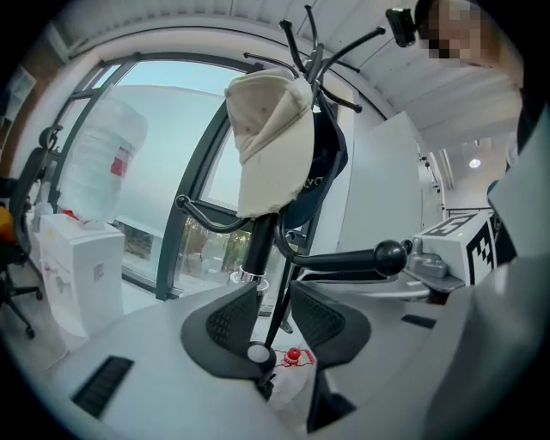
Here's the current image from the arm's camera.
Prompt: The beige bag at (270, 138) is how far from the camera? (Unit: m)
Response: 0.129 metres

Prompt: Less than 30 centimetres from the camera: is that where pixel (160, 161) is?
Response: No

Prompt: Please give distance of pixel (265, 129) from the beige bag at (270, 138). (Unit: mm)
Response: 12 millimetres

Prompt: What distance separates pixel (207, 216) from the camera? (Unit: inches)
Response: 29.6 inches

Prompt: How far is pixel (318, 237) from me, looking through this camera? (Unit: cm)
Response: 88.5 centimetres

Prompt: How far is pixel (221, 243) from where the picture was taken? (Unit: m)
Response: 0.864 metres

